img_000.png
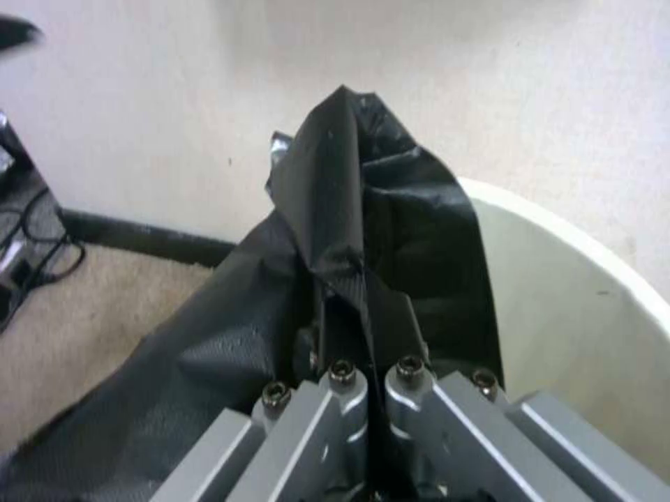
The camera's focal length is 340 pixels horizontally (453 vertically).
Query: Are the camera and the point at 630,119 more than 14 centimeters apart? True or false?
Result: True.
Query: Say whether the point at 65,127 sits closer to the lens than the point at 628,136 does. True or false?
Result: False.
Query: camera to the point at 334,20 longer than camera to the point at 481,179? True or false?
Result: False.
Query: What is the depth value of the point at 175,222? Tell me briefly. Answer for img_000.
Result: It's 52 centimeters away.
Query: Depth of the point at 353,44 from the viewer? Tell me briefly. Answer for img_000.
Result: Its depth is about 31 centimeters.
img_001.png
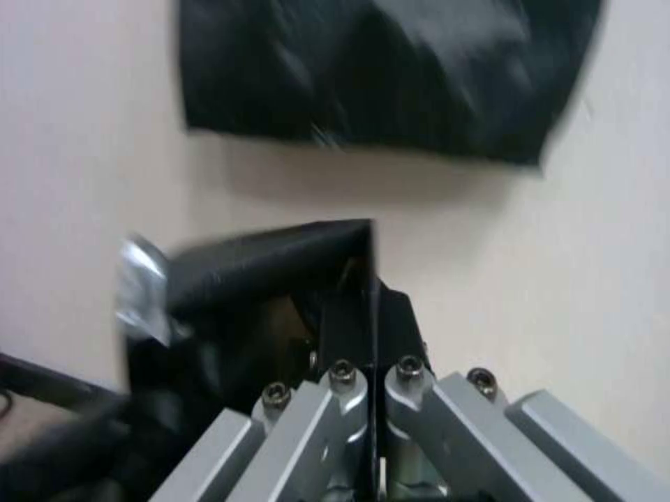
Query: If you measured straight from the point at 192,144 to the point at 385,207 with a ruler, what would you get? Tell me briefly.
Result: Straight line: 21 centimeters.
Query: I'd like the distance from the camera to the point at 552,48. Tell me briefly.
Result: It's roughly 22 centimeters from the lens.
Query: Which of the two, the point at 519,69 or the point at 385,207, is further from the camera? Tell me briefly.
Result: It's the point at 385,207.
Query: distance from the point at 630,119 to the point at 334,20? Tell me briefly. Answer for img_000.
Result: Around 27 centimeters, point to point.
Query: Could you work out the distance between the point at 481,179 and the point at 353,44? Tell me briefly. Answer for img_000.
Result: Roughly 17 centimeters.
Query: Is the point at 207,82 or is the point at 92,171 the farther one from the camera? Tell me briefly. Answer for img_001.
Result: That would be the point at 92,171.
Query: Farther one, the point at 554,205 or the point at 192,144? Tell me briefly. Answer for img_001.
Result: The point at 192,144 is deeper.
